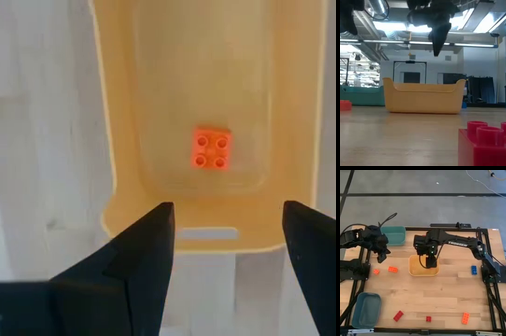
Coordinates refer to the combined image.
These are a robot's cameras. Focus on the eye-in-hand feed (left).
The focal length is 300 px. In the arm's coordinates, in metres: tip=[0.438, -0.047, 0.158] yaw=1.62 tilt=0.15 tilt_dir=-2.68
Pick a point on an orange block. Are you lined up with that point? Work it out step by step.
Orange block: at (212, 147)
Spot straight below the gripper: (223, 150)
Offset right in the picture ≈ -0.009 m
Offset up in the picture ≈ 0.002 m
Picture right, in the arm's axes = (cos(yaw), sin(yaw)) = (cos(1.62), sin(1.62)) = (-0.049, 0.999)
Picture up, in the arm's axes = (-sin(yaw), cos(yaw)) = (-0.999, -0.049)
Move = offset right × picture right + offset up × picture up = -0.009 × (-0.049, 0.999) + 0.002 × (-0.999, -0.049) = (-0.002, -0.009) m
Target = tip + move = (0.438, -0.047) + (-0.002, -0.009) = (0.436, -0.056) m
Length of the move = √((-0.002)² + (-0.009)²) = 0.009 m
Lined up (within 0.02 m)? 0.009 < 0.02, so yes
